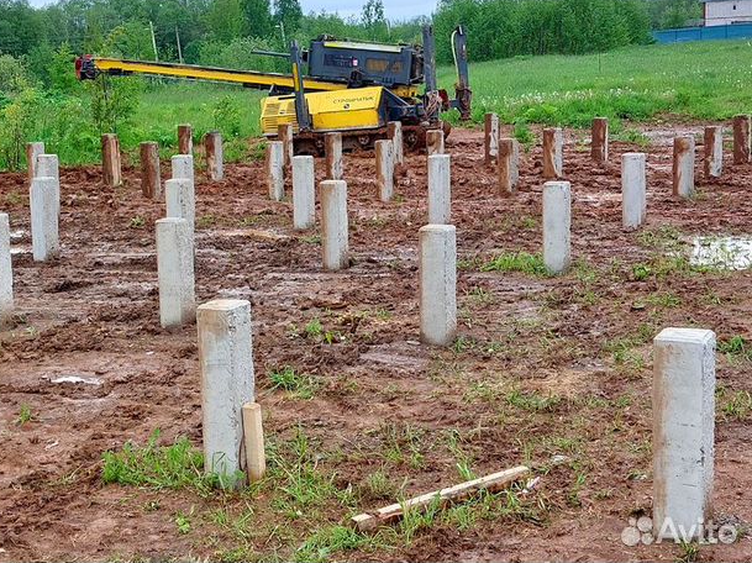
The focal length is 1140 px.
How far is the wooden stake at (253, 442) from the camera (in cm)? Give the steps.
Endpoints: (251, 402), (256, 481)
True size ≈ 35.0 cm
Size in the image = √((256 - 251)² + (481 - 402)²) = 79 px
Distance from the camera = focal length · true size / size in the image = 1140 · 35.0 / 79 = 505.1 cm
